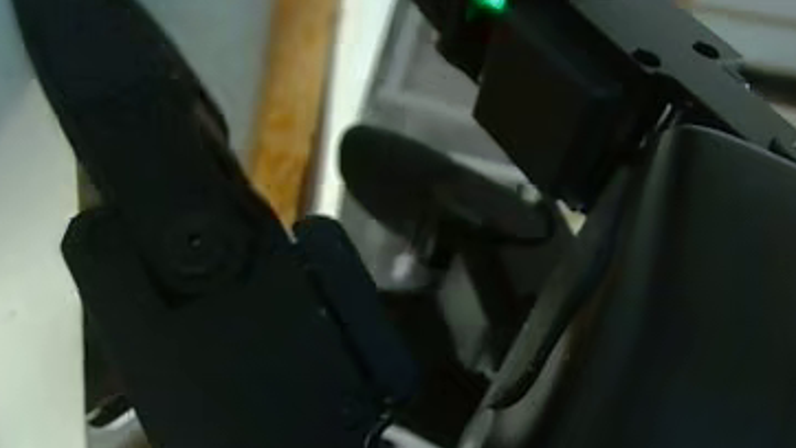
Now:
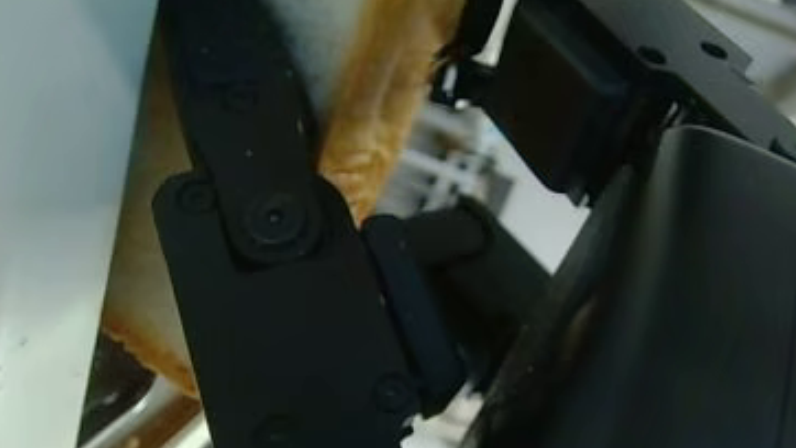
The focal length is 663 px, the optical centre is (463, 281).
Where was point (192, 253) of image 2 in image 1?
moved
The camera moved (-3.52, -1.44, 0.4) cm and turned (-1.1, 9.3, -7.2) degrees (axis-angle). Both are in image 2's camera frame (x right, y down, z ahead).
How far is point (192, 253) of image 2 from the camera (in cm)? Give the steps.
In image 1: it moved, so can't triangulate
Estimated depth ≈ 7.6 cm
